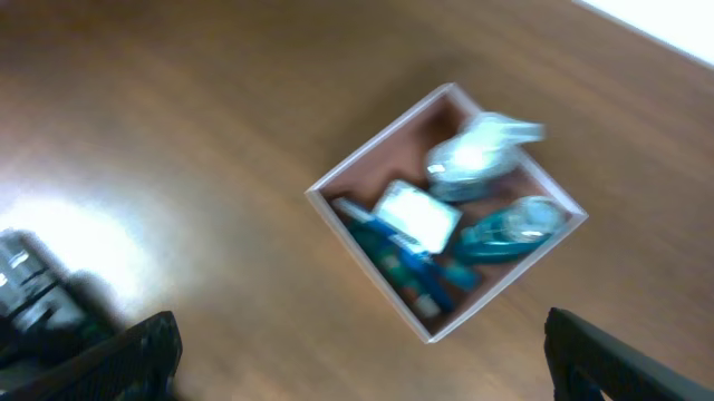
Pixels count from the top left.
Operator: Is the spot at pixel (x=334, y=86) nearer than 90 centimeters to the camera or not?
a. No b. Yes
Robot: b
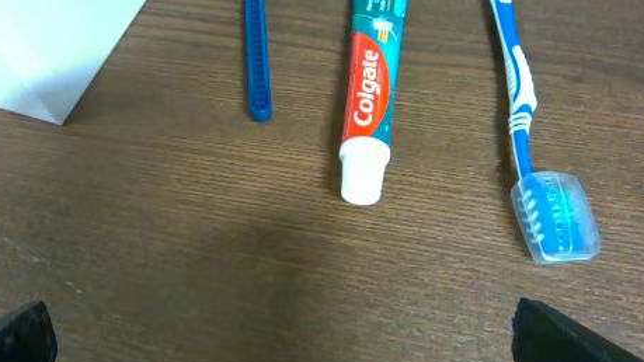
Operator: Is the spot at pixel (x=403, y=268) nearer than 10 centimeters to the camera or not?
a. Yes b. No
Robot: b
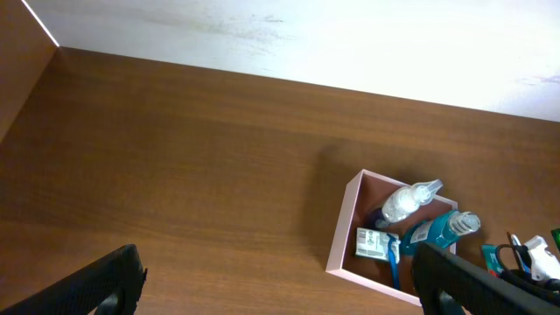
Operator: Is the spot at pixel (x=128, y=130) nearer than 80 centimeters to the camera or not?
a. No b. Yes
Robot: b
